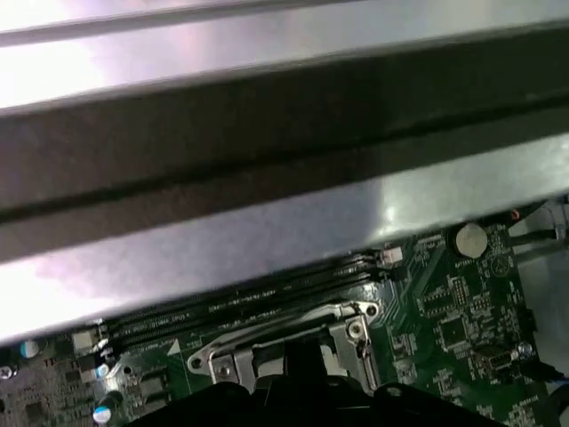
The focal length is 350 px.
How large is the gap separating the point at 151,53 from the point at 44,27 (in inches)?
2.21

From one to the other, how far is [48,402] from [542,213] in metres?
0.30

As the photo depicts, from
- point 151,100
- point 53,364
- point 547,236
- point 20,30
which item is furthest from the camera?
point 547,236

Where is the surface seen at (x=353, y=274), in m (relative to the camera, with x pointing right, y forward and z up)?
(0.037, 0.187, -0.030)

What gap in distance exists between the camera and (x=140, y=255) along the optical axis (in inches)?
1.22

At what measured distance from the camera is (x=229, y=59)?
20.7 centimetres

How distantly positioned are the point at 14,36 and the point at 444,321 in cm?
28.1

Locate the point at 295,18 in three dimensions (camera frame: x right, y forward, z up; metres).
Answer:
(0.008, 0.215, 0.122)

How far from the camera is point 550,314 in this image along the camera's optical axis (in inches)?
8.88

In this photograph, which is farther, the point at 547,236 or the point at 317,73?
the point at 547,236

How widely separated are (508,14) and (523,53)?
0.879 ft

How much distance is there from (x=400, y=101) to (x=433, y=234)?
0.18 meters

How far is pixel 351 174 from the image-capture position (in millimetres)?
35

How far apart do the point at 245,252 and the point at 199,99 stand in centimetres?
1.4

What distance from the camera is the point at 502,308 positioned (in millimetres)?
205

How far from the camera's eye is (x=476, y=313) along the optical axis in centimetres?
20.2

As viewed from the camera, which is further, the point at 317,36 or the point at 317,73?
the point at 317,36

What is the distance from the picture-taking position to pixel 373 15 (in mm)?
224

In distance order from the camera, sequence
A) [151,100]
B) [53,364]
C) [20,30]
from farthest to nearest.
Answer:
1. [20,30]
2. [53,364]
3. [151,100]

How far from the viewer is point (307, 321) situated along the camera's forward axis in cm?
18.1

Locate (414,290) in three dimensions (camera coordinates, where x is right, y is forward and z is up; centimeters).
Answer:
(7.3, 19.6, -4.1)

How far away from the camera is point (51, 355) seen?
0.16 m

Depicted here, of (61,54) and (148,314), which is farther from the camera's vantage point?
(61,54)
